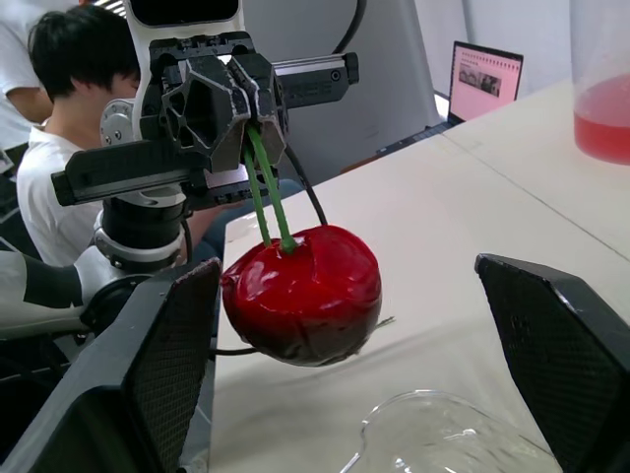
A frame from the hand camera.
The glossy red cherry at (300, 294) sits 82 millimetres from the camera.
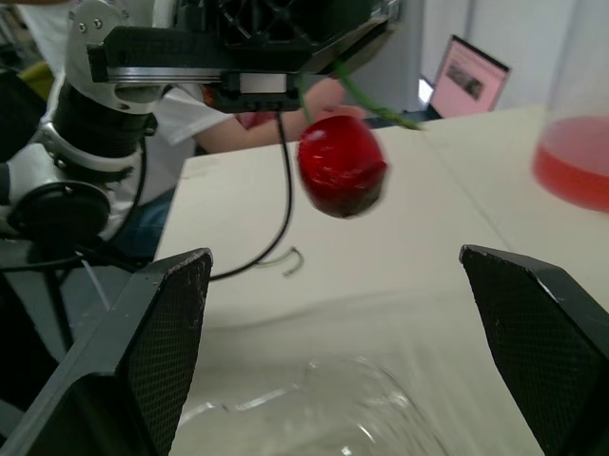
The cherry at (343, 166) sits 95 millimetres from the camera.
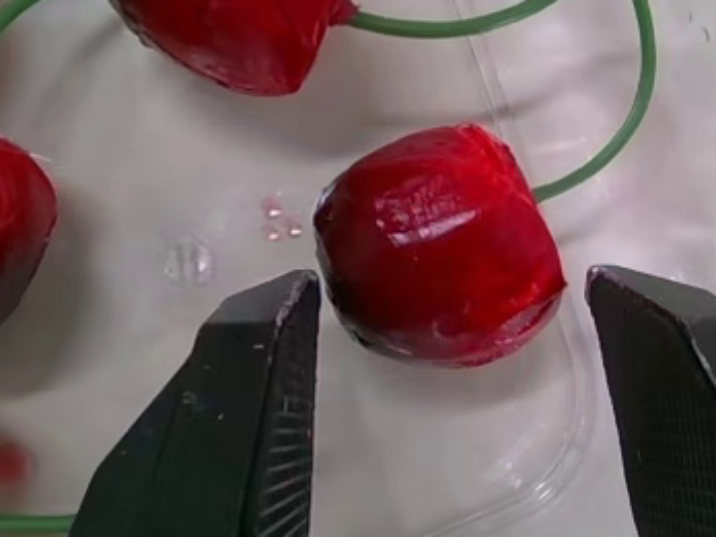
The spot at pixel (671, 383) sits 80 millimetres from the camera.
